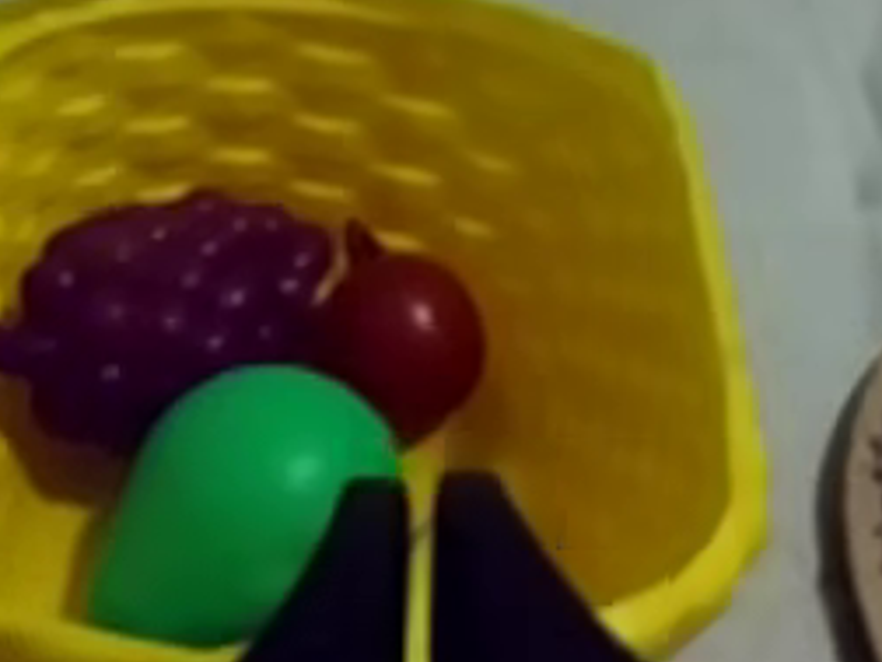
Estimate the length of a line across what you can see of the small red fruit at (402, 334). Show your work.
Actual span ≈ 4.7 cm
Opposite edges: (342, 282), (468, 393)
Span in the image = √((468 − 342)² + (393 − 282)²) = 168 px
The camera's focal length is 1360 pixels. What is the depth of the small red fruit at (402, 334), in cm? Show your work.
Distance from the camera = focal length × actual span / span in the image = 1360 × 4.7 / 168 = 38.0 cm
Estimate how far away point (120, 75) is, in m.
0.389
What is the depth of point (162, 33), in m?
0.388
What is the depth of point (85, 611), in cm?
32.5
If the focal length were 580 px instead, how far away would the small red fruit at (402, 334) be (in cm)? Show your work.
Distance from the camera = focal length × actual span / span in the image = 580 × 4.7 / 168 = 16.2 cm
